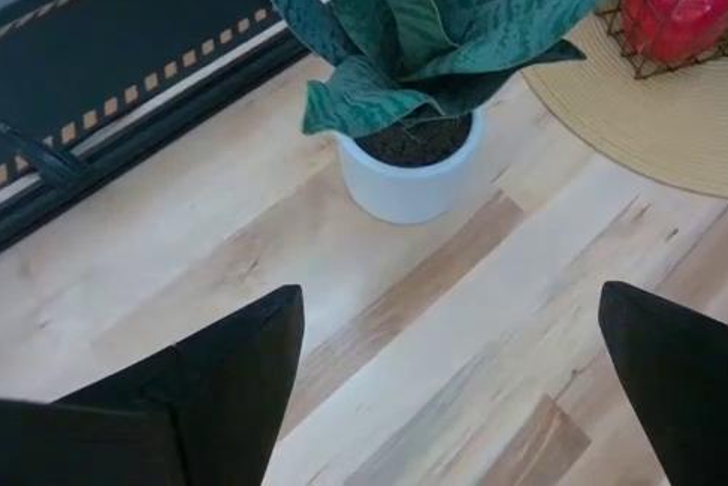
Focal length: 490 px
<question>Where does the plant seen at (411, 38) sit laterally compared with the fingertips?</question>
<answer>9 mm to the left</answer>
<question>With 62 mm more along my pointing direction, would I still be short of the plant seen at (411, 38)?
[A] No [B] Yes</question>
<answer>B</answer>
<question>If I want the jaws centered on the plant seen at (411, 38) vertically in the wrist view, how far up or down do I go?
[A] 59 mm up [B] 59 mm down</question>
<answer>A</answer>
